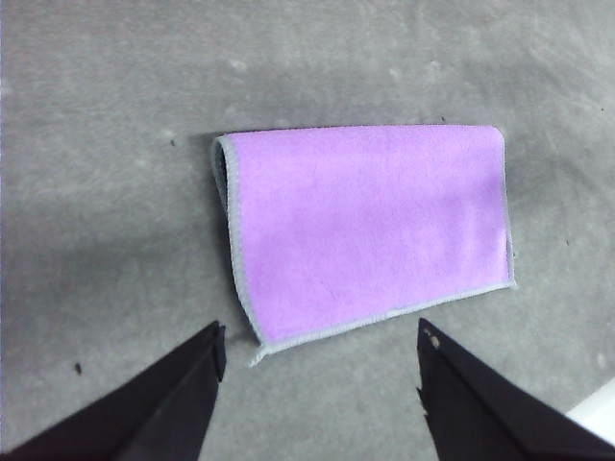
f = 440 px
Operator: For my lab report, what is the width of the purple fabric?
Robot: approximately 5.1 inches
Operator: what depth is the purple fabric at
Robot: approximately 11.5 inches
